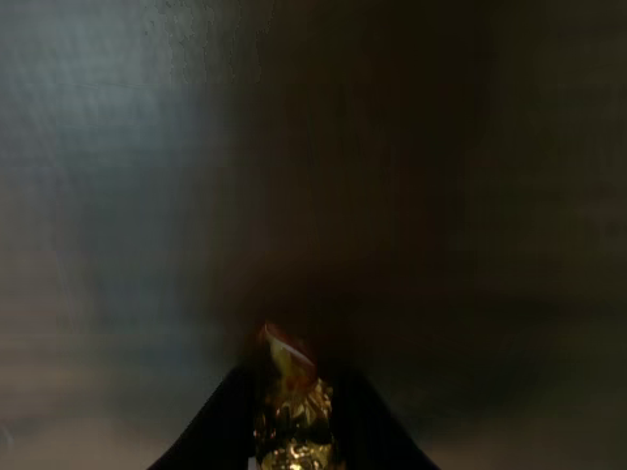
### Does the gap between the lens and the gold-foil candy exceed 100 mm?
No

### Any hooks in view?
No

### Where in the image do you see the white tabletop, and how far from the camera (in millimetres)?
I don't see a white tabletop.

